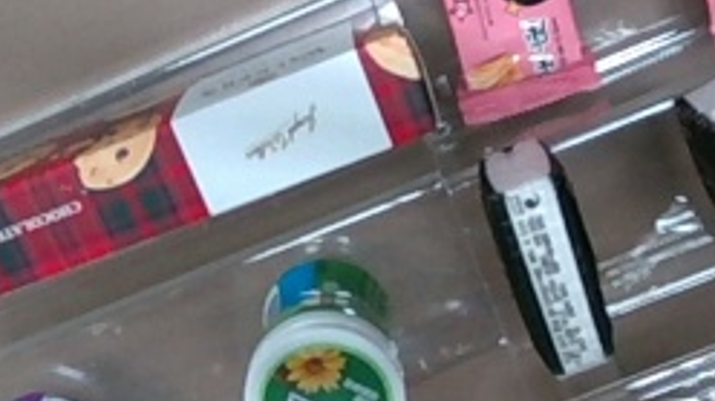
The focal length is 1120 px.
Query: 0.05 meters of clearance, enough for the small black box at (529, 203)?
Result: Yes.
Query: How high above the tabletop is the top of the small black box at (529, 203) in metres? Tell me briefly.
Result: The top of the small black box at (529, 203) is 0.147 meters above the tabletop.
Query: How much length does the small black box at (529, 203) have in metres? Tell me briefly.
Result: Lengthwise, the small black box at (529, 203) comes in at around 0.083 meters.
